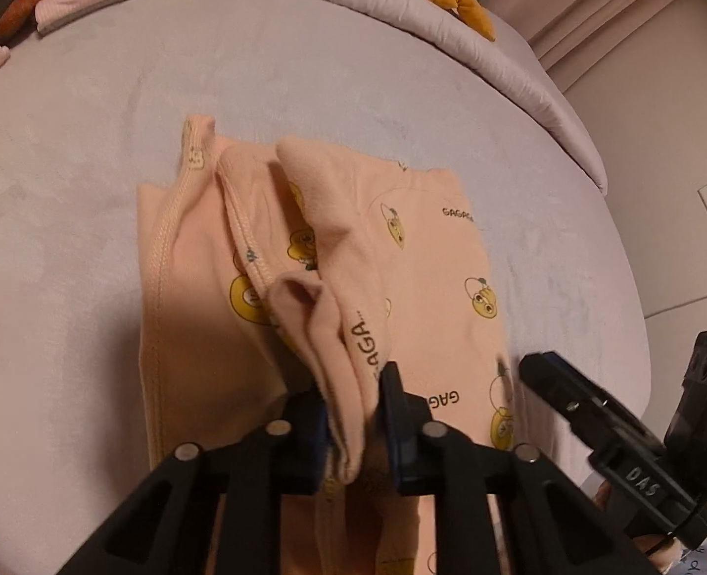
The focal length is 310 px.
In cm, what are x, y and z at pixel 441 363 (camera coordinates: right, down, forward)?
(4.5, 3.9, 14.7)

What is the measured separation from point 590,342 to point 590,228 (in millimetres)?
294

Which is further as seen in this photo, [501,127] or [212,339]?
[501,127]

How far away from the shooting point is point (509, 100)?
50.2 cm

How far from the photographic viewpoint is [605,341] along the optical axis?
329 mm

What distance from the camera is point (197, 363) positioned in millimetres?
110

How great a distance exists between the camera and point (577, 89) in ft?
3.19

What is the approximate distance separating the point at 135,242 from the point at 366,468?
14.8 cm

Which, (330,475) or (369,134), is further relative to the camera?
(369,134)

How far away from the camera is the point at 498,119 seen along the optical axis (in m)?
0.41

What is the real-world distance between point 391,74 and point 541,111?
0.46m

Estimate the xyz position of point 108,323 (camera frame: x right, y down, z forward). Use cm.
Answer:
(-11.3, 1.6, 10.5)

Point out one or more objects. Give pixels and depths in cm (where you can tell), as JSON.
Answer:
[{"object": "garment", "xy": [345, 347], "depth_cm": 10.2}, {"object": "lilac bed", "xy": [87, 134]}]

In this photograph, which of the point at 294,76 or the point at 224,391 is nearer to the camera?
the point at 224,391

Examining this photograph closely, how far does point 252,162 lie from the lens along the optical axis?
0.478ft

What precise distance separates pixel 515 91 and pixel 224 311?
0.69 meters

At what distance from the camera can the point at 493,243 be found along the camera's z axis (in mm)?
249

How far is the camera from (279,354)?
0.406 feet
